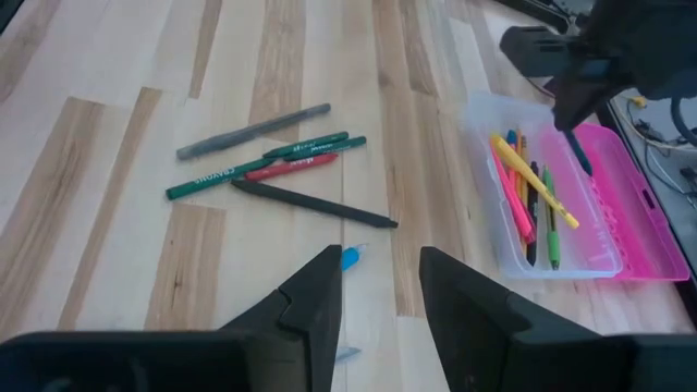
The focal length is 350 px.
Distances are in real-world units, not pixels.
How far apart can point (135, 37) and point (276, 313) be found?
0.342 meters

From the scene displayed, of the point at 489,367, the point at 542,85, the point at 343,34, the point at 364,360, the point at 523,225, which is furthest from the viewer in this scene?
the point at 542,85

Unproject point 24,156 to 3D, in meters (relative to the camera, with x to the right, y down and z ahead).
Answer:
(-0.217, -0.028, 0.233)

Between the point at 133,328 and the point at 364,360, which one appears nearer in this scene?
the point at 133,328

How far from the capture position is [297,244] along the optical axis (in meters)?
0.277

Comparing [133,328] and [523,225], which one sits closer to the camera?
[133,328]

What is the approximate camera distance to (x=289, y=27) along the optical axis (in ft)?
1.277

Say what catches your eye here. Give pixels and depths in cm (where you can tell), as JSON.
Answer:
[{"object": "wooden table", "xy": [110, 163], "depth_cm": 25.2}, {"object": "green pen", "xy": [583, 158]}, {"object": "pink-lidded box", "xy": [566, 207], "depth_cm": 40.6}]

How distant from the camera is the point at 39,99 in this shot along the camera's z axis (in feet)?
0.832

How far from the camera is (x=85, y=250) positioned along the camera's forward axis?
8.73 inches

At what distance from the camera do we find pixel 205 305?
23.3cm

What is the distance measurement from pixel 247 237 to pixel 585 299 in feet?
1.149

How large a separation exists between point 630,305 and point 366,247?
1.061 feet

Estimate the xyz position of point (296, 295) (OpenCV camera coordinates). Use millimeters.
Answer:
(-11, 20, 72)

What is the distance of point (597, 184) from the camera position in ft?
1.556

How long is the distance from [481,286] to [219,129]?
27.3 cm

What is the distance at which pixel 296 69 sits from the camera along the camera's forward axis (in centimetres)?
36.4

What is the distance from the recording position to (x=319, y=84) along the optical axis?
0.366 metres
